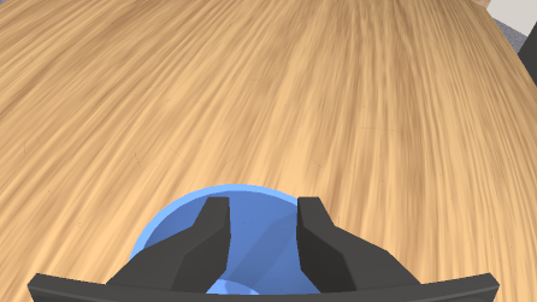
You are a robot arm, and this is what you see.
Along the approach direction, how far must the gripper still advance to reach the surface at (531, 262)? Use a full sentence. Measured along the approach axis, the fingertips are short of the surface at (531, 262) by 9.3cm.
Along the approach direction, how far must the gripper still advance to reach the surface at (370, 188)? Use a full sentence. Measured along the approach axis, the fingertips are short of the surface at (370, 188) by 13.9cm.
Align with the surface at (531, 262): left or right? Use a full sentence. To bring the tool in line with the surface at (531, 262), nudge it right.
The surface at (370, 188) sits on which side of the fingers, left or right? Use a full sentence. To bring the tool in line with the surface at (370, 188), nudge it right.
